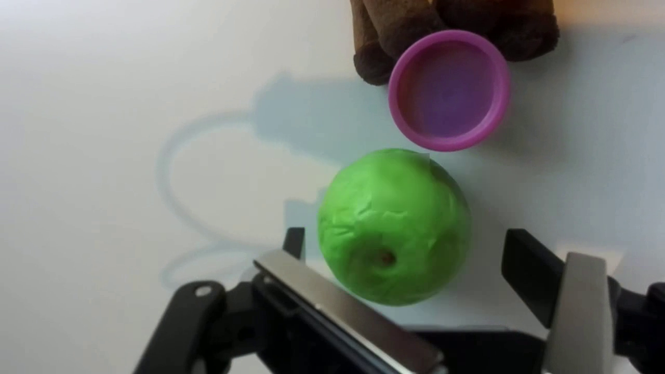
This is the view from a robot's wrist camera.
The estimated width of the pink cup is 4.8 cm.
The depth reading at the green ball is 15.1 cm.
